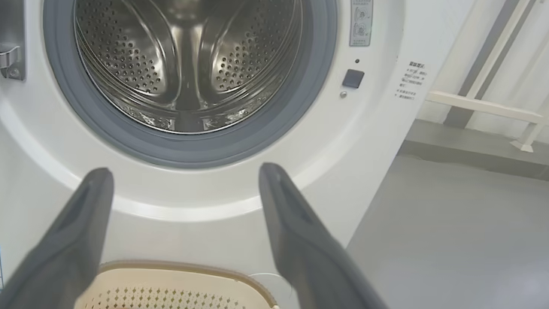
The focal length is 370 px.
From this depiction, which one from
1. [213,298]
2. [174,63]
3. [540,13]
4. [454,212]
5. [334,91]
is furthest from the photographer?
[540,13]

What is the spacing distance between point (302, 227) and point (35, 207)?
486mm

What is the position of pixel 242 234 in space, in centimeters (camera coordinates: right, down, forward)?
(-4.8, 11.8, 55.0)

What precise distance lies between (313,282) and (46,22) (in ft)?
1.341

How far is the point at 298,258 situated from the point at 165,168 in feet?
1.418

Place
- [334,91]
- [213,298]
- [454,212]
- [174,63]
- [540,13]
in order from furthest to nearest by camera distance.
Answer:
[540,13] → [454,212] → [174,63] → [213,298] → [334,91]

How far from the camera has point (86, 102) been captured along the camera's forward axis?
0.408 metres

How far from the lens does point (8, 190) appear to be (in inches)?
16.56

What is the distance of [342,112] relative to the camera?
50.2 centimetres

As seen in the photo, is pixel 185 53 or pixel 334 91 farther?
pixel 185 53

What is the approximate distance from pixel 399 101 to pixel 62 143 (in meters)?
0.429

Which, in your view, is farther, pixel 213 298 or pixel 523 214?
pixel 523 214

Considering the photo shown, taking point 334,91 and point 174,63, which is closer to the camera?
point 334,91

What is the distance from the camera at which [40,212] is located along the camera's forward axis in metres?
0.449

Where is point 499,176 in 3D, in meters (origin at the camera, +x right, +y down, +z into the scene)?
(0.892, 0.086, 1.679)

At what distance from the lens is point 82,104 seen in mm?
407

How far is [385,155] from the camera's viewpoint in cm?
53.3

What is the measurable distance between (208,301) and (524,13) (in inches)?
63.78

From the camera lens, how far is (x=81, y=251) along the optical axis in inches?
3.00

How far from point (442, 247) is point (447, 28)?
79.0 centimetres

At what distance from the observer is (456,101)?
1705mm

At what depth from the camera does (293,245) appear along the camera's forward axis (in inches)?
3.26

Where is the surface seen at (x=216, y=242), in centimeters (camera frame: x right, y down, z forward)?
(-8.6, 13.1, 54.7)
